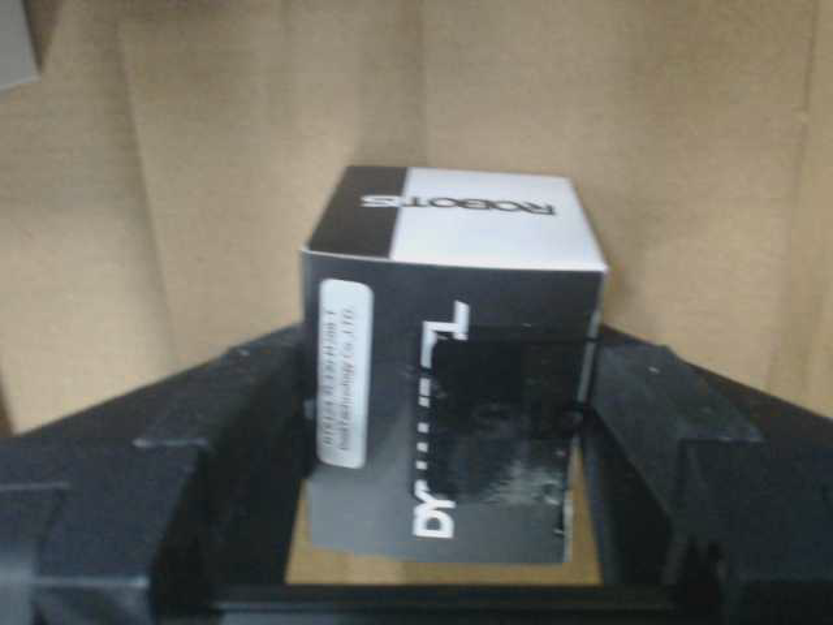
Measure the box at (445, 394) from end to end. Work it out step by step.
Actual size ~ 7.6 cm
Edge pixels: (435, 560), (460, 171)
Size in pixels = sqrt((460 - 435)**2 + (560 - 171)**2) = 390 px
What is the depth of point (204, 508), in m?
0.097
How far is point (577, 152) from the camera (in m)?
0.175
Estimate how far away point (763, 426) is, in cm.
9.7
